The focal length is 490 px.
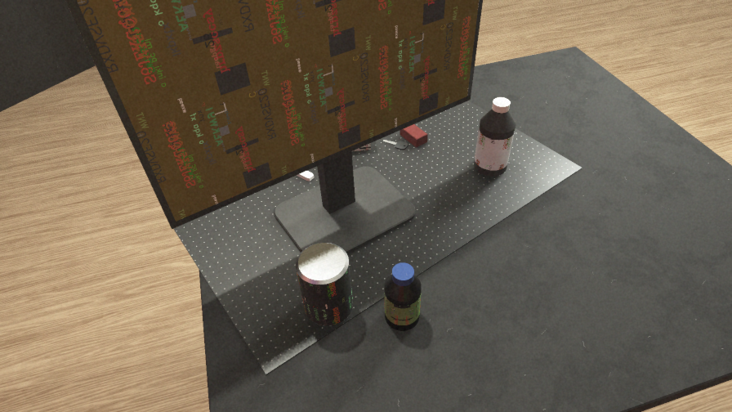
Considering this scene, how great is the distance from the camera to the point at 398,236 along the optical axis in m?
0.855

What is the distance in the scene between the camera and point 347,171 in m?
0.847

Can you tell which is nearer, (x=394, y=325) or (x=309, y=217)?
(x=394, y=325)

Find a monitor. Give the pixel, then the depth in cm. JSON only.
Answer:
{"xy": [278, 98], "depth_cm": 67.1}

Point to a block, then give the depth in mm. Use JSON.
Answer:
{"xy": [414, 135], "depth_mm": 1022}

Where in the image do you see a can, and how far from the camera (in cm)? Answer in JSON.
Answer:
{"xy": [325, 283], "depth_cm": 65.8}

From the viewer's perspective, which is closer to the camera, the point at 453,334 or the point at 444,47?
the point at 453,334

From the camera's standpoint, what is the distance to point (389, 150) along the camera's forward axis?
1.025 meters

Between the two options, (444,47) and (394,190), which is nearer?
(444,47)

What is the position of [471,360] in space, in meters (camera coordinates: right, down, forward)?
(0.147, 0.216, 0.688)

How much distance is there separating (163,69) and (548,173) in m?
0.710

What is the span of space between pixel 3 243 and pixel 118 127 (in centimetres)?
77.6

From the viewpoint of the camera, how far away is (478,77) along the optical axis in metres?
1.221

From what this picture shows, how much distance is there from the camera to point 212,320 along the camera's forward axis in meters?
0.751

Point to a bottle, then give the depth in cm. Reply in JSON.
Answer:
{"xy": [494, 139], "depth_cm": 89.5}

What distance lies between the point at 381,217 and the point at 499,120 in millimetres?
273

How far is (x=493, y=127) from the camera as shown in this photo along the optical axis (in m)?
0.886

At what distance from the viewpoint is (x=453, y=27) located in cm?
77.4

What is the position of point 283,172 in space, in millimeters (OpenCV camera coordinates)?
(-127, -51, 754)

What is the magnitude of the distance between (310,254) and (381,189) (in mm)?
278

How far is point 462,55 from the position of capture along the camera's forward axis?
823 millimetres
